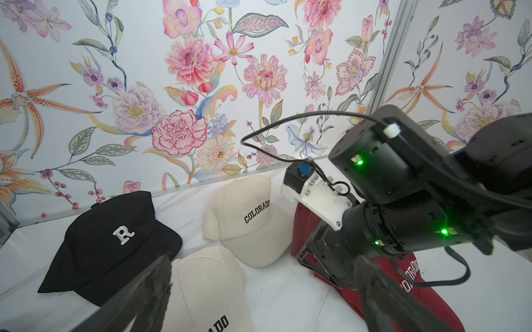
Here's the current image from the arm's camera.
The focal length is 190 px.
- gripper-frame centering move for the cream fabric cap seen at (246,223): 1.5 inches left, 8.6 inches down
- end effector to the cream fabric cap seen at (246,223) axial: 10.1 inches
